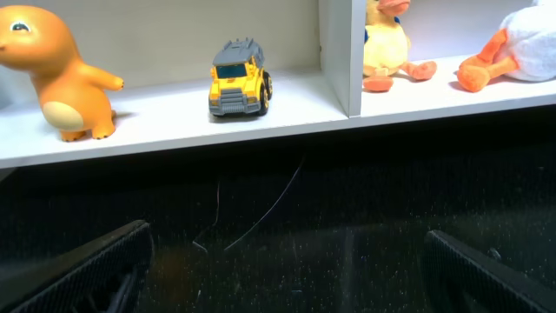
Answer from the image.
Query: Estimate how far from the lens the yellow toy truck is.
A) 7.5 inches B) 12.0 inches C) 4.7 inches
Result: B)
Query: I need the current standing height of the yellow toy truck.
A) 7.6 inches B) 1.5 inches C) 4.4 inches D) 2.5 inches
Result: D)
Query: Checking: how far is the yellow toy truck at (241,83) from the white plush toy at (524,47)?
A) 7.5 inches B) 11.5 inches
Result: B)
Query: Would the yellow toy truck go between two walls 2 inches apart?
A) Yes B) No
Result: B)
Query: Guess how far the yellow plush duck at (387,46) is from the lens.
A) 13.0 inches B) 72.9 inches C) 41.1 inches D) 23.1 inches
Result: A)
